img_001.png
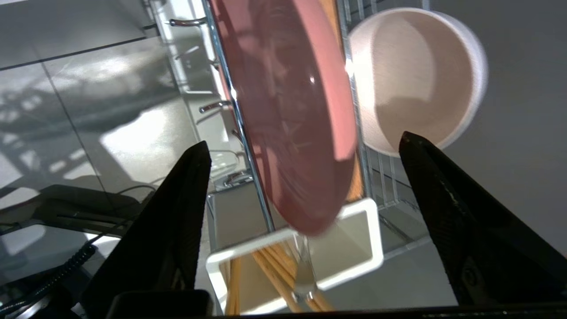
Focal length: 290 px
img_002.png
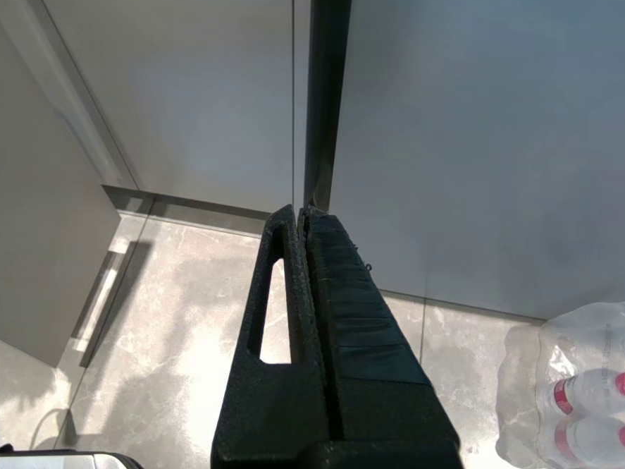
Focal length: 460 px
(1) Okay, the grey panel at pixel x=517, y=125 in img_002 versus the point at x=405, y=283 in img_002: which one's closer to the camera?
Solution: The grey panel at pixel x=517, y=125 in img_002
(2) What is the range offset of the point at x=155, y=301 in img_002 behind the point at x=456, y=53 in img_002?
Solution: 396 mm
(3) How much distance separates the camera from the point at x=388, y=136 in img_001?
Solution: 284 mm
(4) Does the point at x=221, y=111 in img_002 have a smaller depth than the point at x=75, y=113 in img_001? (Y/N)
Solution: Y
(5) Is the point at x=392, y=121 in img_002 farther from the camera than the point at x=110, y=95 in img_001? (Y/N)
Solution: N
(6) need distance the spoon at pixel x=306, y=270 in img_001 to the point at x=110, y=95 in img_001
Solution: 621 mm
